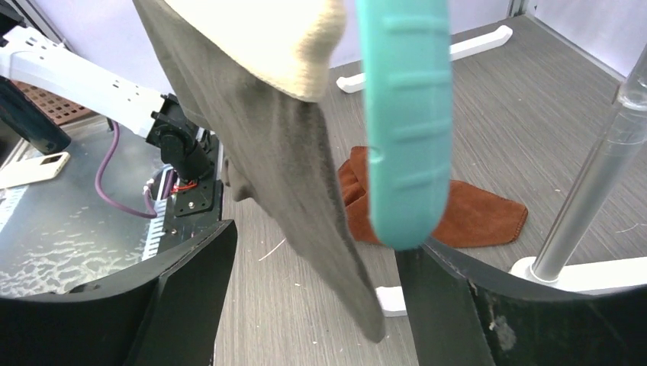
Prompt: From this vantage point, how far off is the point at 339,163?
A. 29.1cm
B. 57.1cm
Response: B

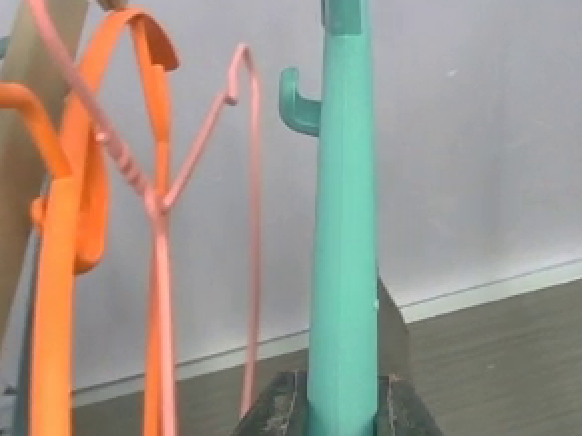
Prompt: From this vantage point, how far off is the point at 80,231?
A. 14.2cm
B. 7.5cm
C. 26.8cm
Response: C

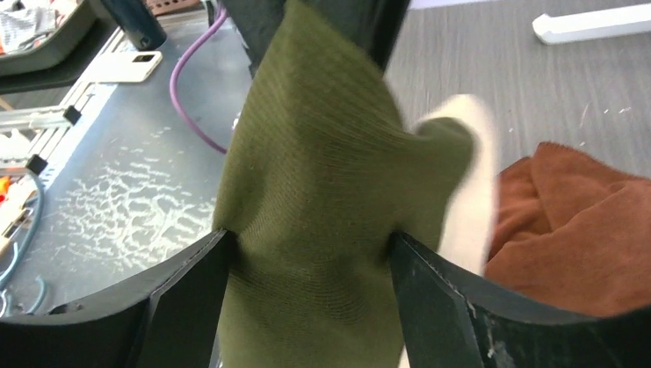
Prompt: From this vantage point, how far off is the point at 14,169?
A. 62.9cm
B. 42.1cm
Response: A

